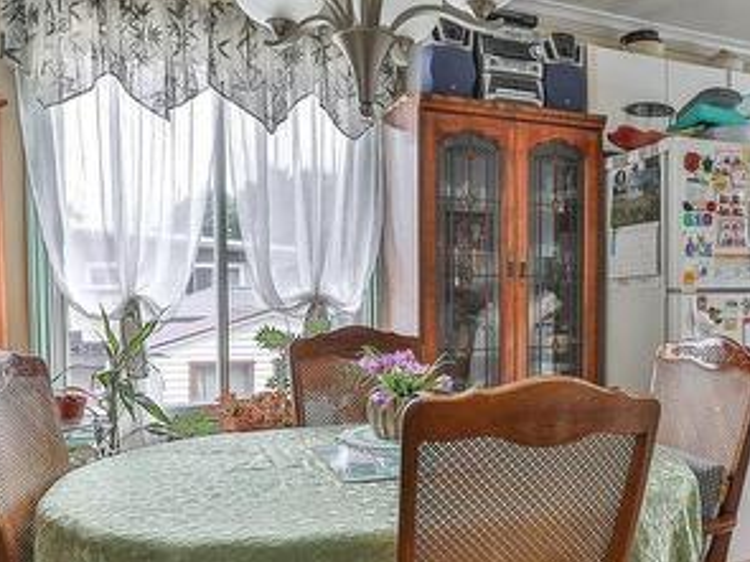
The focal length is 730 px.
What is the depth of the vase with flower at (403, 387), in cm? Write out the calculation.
Opposite edges: (365, 384), (454, 384)
Real span ≈ 20.9 cm
Apparent span = 454 − 365 = 89 px
Depth = focal length × real span / apparent span = 730 × 20.9 / 89 = 171.4 cm
